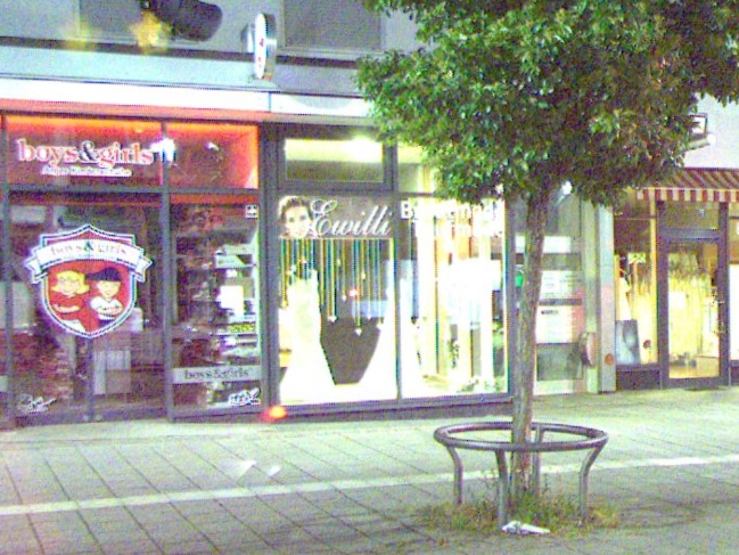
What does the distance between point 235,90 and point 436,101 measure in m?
5.02

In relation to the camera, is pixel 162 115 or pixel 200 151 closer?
pixel 162 115

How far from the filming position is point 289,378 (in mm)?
12910

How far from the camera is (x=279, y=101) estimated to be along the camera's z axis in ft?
38.1

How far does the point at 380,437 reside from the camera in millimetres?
10637

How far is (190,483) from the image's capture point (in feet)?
27.8

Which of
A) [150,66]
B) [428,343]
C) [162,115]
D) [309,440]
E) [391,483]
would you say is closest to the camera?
[391,483]

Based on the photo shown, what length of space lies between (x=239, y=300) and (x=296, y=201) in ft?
4.37

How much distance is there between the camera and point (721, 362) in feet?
56.1

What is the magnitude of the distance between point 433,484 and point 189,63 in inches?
197

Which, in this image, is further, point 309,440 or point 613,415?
point 613,415

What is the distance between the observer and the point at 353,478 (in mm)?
8689

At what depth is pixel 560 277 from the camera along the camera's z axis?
16.9 meters

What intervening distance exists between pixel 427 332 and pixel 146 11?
580 cm

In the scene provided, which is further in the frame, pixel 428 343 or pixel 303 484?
pixel 428 343

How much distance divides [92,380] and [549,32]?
923 cm

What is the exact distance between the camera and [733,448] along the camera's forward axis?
405 inches

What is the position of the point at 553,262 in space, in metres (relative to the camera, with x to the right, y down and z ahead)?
(2.81, -0.22, 16.86)

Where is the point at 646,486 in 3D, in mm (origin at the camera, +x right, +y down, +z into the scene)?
(2106, 1528, 8309)

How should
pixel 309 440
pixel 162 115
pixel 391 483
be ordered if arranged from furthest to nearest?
pixel 162 115, pixel 309 440, pixel 391 483

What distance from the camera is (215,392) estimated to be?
1236cm

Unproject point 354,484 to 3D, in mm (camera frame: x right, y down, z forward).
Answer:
(-86, 1486, 8522)

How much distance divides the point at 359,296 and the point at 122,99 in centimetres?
489
